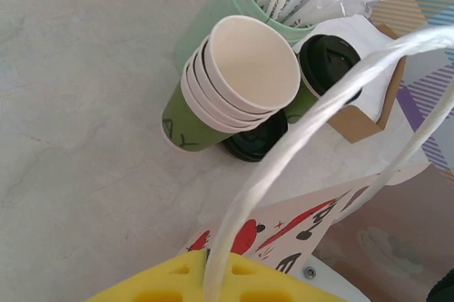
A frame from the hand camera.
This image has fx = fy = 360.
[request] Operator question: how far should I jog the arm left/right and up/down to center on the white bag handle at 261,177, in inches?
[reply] Right 0.4 inches, then up 1.3 inches
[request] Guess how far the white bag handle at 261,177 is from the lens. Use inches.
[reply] 2.8 inches
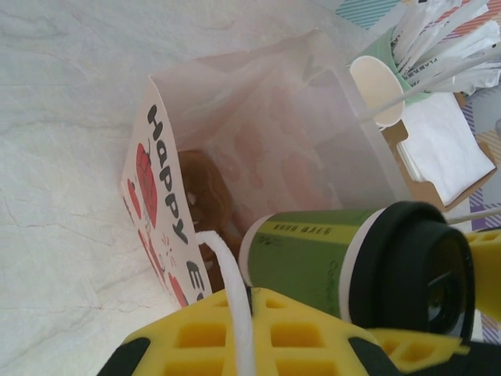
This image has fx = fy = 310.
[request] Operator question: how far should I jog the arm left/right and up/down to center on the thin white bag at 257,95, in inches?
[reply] Right 0.4 inches, then up 1.2 inches
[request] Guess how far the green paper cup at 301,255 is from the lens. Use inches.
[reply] 6.4 inches
